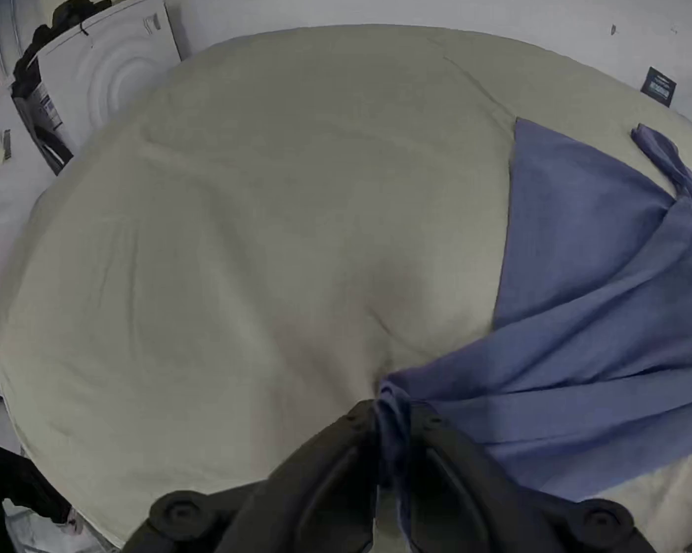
Q1. 50 centimeters — is the spot at (288, 150) closer than that to the camera?
A1. yes

Q2. Say the depth of the spot at (169, 205). In cm, please. Roughly is fine.
A2. 21 centimeters

Q3. How far into the scene is the spot at (210, 470), counting from the camera, in cm? Roughly is fine.
A3. 11 centimeters

Q4. How far does the spot at (466, 338) sit from the spot at (383, 273), in cm? Roughly is fine.
A4. 6 centimeters

Q5. From this vantage point, how far off is the spot at (383, 273), in cm? Roughly is fine.
A5. 15 centimeters

Q6. What distance is the spot at (290, 426) from the camera at, in cm? Roughly is fine.
A6. 12 centimeters

